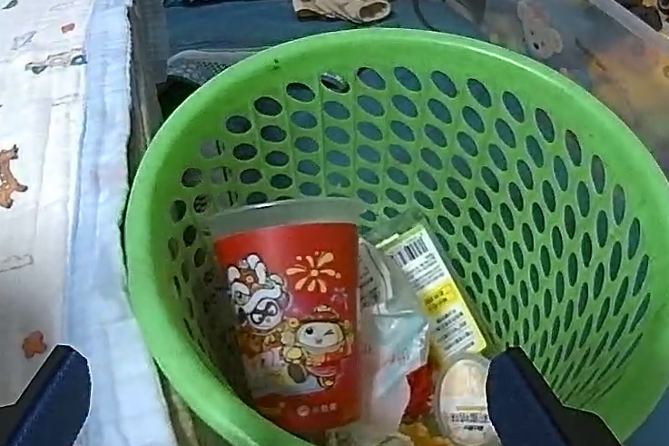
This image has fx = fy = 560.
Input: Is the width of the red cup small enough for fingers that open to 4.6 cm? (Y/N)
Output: N
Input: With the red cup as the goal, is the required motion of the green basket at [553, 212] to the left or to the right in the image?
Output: Left
